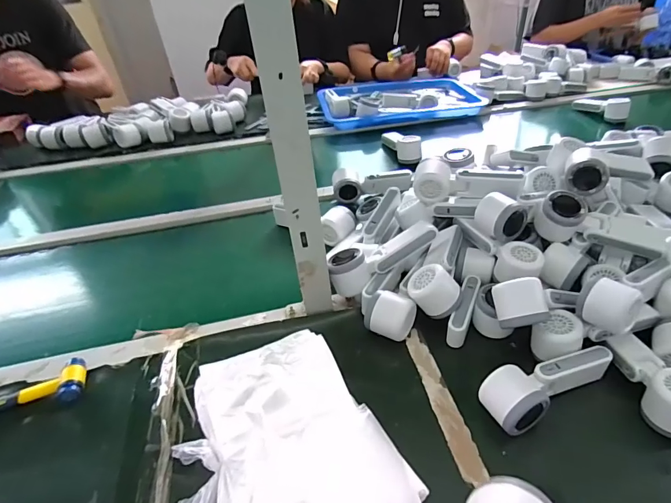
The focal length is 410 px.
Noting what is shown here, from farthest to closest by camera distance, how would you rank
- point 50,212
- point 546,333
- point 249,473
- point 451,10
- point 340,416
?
point 50,212 > point 451,10 > point 546,333 > point 340,416 > point 249,473

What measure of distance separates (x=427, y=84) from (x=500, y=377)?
127.1 cm

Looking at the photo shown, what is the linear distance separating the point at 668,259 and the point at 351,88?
1091mm

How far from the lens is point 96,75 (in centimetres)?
142.6

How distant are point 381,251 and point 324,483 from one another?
12.57 inches

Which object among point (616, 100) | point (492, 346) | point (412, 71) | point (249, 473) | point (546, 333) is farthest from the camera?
point (412, 71)

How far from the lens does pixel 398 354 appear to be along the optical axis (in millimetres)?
540

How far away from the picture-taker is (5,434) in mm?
509

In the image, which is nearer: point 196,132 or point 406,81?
point 196,132

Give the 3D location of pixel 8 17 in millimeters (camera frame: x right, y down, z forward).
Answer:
(-1021, -739, 1398)

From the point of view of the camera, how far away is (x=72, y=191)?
180.9 centimetres

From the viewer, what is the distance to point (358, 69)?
1633 mm

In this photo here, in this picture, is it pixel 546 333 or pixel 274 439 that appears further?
pixel 546 333

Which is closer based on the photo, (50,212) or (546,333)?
(546,333)

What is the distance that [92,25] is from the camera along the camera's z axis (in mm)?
2205

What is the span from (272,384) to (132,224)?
0.600 m

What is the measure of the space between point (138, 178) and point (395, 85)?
51.91 inches

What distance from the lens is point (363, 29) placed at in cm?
159.6

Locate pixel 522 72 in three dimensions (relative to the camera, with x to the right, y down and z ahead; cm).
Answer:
(61.6, -58.7, 131.3)

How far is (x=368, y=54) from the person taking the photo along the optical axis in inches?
64.23

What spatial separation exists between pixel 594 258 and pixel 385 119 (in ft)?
2.383

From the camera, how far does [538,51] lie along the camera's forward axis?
1378 mm

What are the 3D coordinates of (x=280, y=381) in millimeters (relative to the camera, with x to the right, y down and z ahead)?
(-57, 141, 456)
